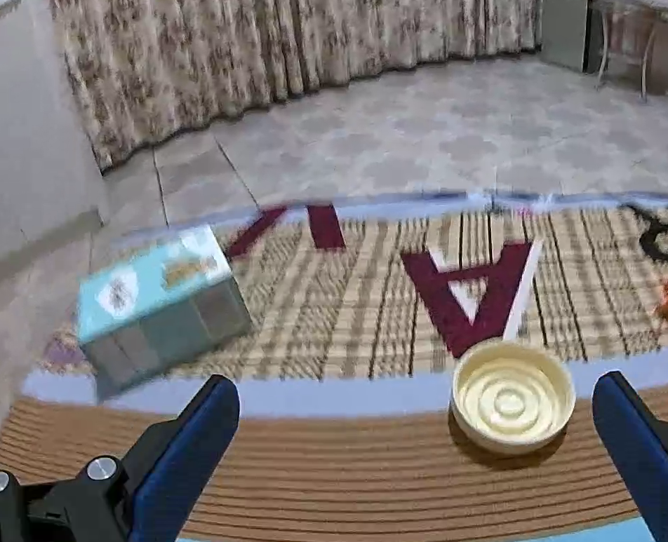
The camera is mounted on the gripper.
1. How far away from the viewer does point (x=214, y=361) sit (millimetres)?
About 257 mm.
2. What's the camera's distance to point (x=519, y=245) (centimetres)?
About 29.0 cm.
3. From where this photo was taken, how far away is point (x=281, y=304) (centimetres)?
About 28.5 cm.
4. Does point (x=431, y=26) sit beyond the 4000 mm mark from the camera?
No.
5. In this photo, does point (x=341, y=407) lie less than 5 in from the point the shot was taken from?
No.
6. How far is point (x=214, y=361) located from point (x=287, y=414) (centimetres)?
About 6.3 cm.
